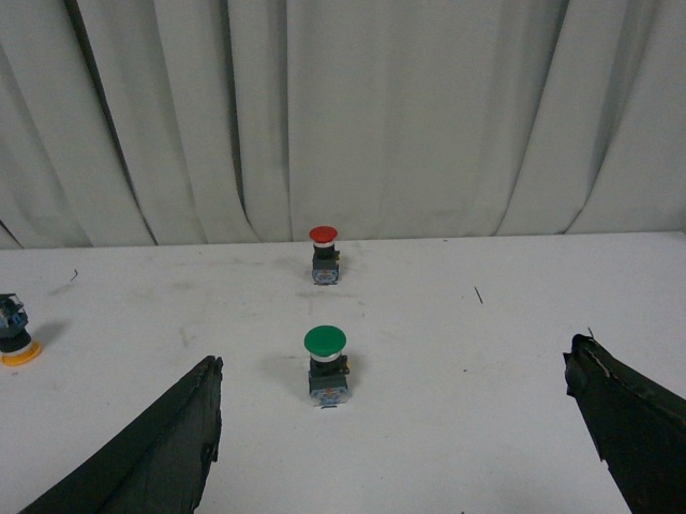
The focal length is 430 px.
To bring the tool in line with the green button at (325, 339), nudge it left.
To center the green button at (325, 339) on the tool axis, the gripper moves 2.6 centimeters to the left and 20.0 centimeters down.
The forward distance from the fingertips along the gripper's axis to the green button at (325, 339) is 24.2 centimeters.
